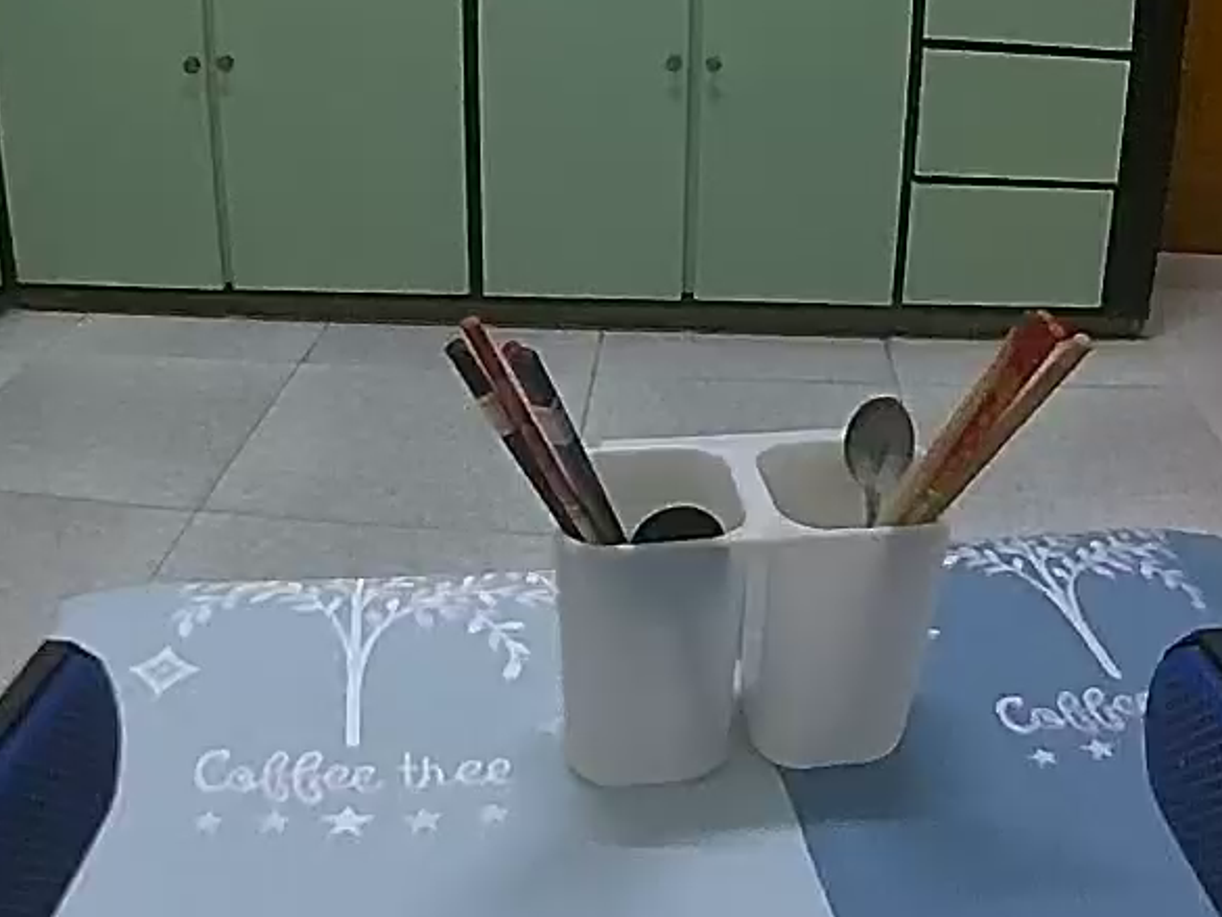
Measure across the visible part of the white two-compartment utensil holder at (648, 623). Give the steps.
Real size ≈ 13.5 cm
Edge pixels: (651, 445), (651, 782)
Size in pixels = 782 - 445 = 337 px
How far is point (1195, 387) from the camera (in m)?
2.019
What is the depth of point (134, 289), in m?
2.271
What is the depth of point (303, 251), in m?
2.226
